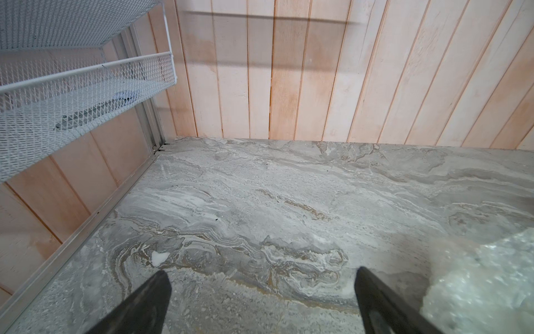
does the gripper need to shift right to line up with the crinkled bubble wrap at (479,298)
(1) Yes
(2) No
1
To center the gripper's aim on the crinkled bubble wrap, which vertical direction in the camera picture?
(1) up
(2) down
2
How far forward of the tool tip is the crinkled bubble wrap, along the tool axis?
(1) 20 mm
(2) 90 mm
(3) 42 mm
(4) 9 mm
1
